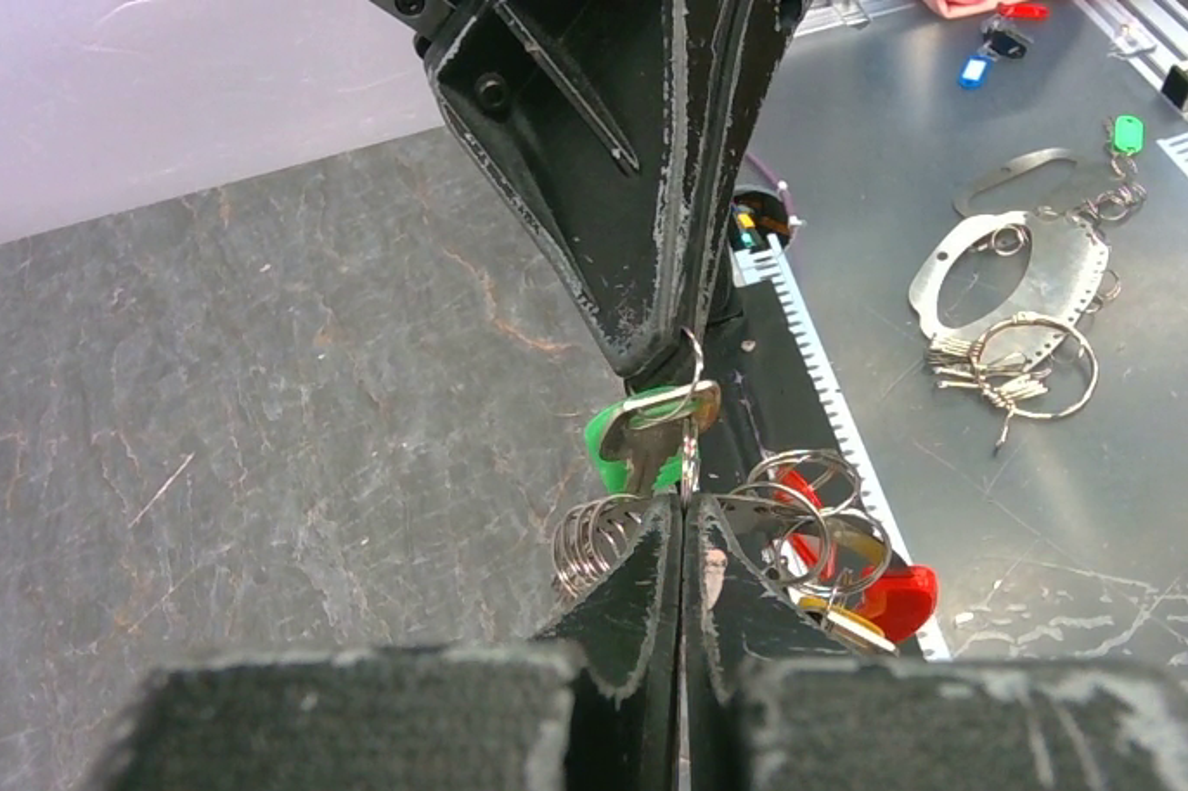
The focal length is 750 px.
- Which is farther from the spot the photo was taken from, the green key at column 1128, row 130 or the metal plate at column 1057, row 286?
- The green key
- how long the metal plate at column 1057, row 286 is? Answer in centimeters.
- 14.5 cm
